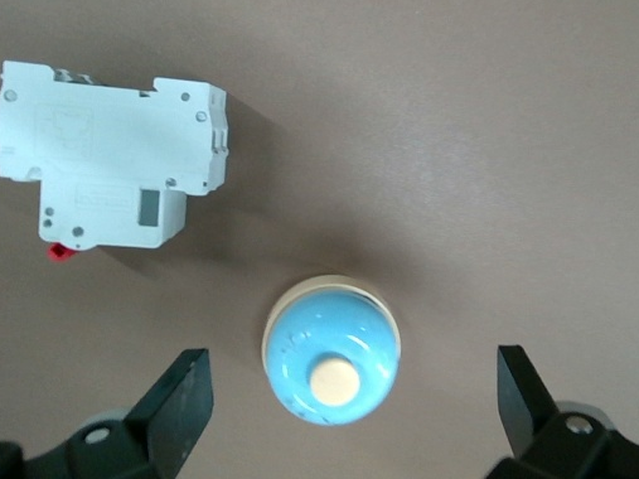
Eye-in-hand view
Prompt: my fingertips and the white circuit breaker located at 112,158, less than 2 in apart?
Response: No.

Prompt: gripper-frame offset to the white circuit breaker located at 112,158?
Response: 3.6 in left, 2.6 in up, 1.0 in forward.

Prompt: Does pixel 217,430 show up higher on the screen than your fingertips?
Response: No.

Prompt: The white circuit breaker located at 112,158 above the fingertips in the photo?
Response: Yes.

